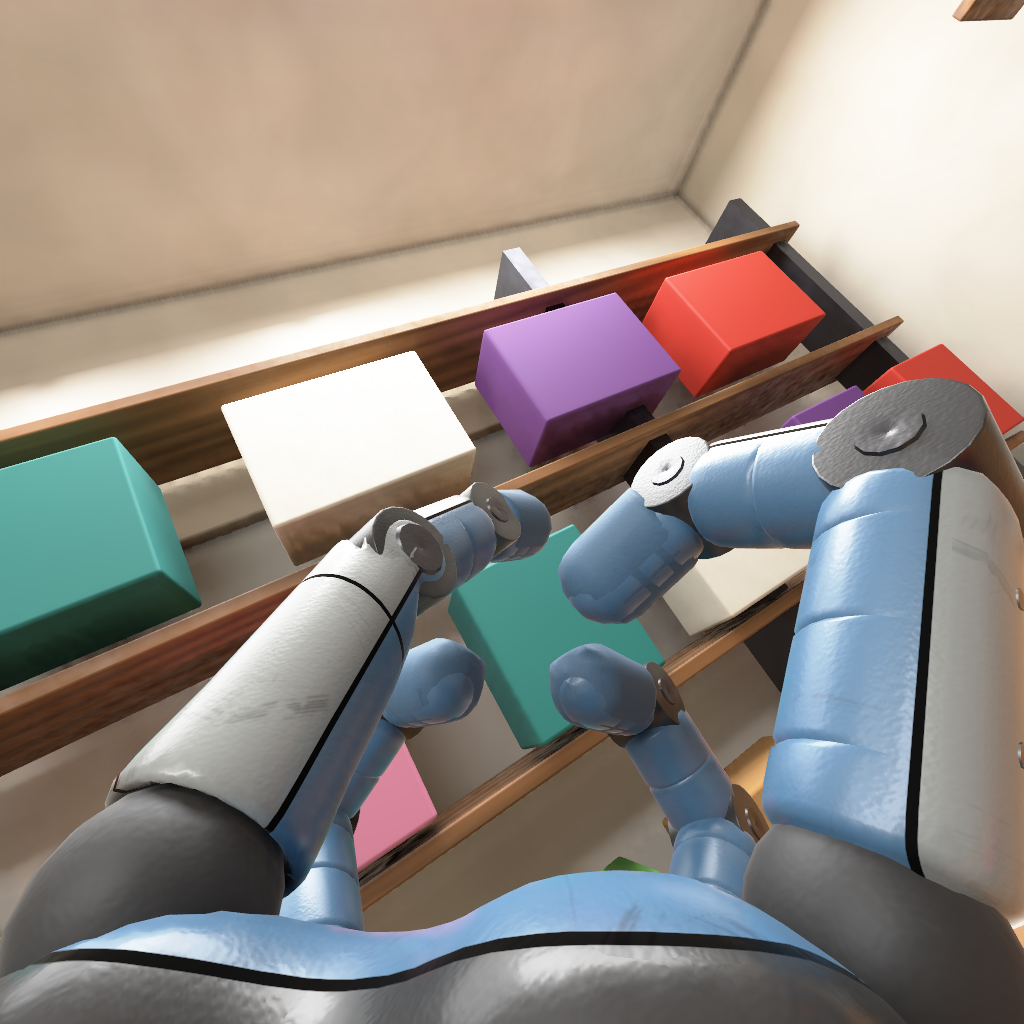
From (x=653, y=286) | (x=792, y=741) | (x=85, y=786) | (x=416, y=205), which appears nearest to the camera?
(x=792, y=741)

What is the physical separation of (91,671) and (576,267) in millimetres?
1968

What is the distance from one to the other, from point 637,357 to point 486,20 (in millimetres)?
1066

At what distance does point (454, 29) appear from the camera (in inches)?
54.65

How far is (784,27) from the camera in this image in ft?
5.88

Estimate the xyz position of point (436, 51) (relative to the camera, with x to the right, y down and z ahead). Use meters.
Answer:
(-0.211, -1.285, 1.409)

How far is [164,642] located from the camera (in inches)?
32.75

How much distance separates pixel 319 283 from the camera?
1731 millimetres

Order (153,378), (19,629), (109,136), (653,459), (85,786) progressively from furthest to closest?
(153,378)
(109,136)
(85,786)
(19,629)
(653,459)

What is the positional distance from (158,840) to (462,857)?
1.25 meters

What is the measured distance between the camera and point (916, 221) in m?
1.69

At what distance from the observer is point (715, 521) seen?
0.260ft

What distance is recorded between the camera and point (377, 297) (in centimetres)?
175.1

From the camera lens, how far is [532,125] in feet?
5.71

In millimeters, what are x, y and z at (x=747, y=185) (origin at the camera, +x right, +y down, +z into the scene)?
(985, -1366, 2112)

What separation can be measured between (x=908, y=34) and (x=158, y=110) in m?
2.13

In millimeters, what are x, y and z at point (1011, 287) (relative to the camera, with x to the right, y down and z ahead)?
(1538, -691, 1555)

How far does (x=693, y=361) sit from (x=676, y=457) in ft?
5.03

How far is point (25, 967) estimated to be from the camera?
3.2 cm

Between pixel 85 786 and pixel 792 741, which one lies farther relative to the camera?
pixel 85 786

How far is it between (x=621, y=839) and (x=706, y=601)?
1.891ft

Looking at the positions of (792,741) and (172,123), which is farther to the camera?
(172,123)

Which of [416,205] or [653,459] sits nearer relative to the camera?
[653,459]
